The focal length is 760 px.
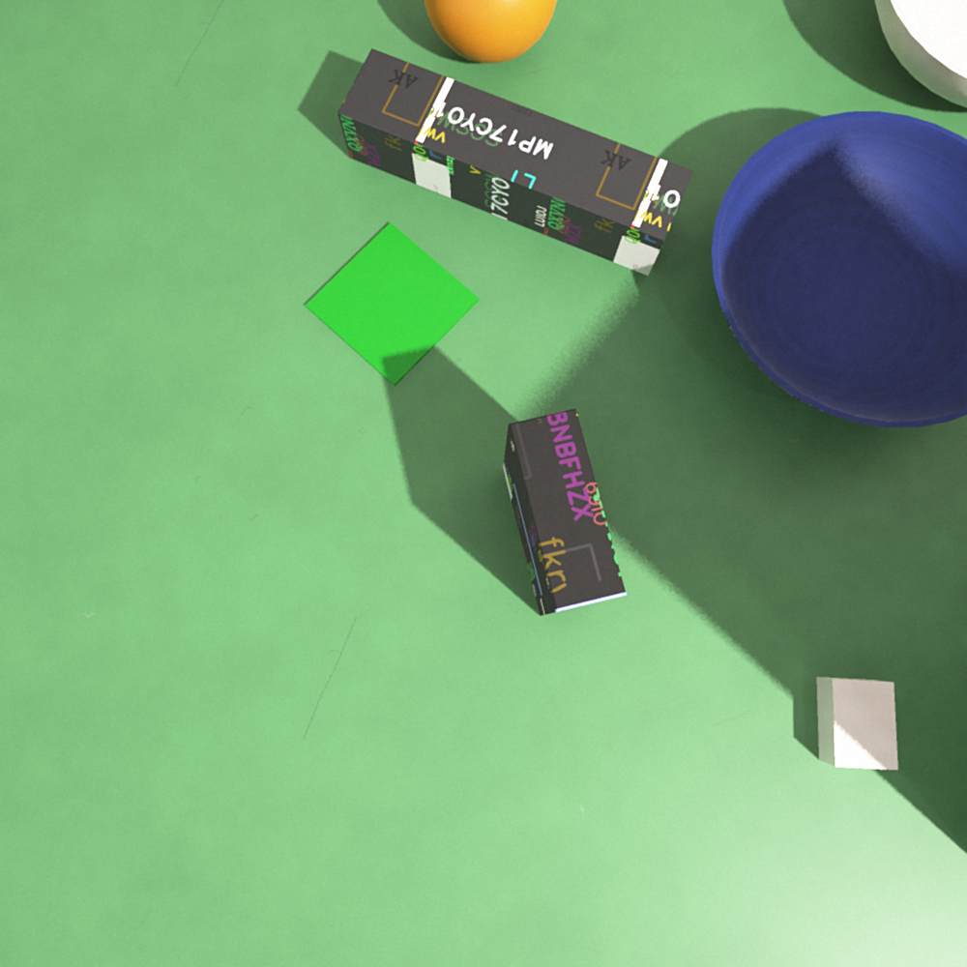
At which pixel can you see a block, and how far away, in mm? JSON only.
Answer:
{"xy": [857, 723], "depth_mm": 350}

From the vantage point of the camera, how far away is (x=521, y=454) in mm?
305

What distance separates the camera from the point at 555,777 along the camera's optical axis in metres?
0.362

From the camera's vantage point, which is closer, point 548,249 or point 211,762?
point 211,762

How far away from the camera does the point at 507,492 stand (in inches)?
15.29

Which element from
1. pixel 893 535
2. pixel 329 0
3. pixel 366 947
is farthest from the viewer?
pixel 329 0

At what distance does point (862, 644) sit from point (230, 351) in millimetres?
356

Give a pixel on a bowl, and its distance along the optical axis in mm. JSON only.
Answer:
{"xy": [852, 266], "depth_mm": 408}

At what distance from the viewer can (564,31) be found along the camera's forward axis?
441 millimetres

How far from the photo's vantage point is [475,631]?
0.375m

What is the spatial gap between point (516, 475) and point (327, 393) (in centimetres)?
13.0

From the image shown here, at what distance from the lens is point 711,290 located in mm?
410

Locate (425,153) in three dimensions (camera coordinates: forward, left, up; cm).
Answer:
(38.8, 3.0, 17.0)

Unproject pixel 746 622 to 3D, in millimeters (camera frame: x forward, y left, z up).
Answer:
(376, -131, -69)

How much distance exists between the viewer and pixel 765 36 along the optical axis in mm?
440

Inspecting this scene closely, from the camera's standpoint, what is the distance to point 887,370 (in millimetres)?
396

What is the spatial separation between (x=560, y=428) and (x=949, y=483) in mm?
225

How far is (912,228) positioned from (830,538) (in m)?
0.175

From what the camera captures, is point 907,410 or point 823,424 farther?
point 823,424
